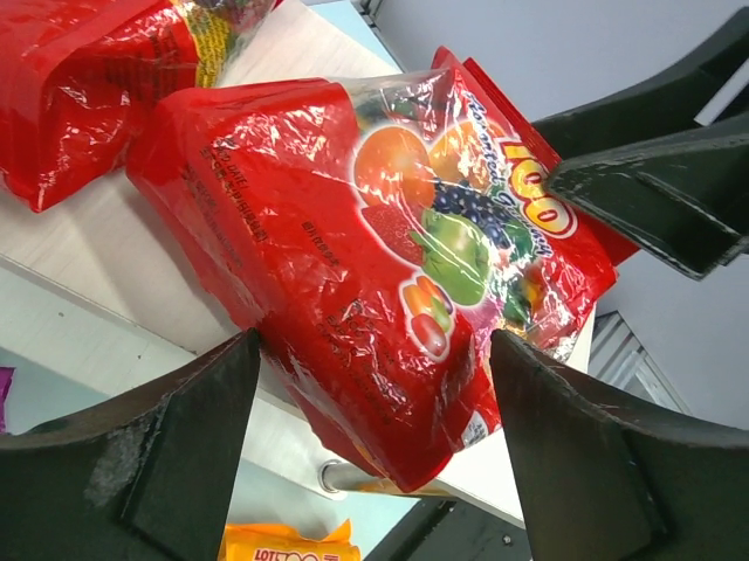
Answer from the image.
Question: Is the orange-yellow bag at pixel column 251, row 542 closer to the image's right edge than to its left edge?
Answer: no

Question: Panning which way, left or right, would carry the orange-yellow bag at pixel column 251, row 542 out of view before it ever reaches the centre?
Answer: right

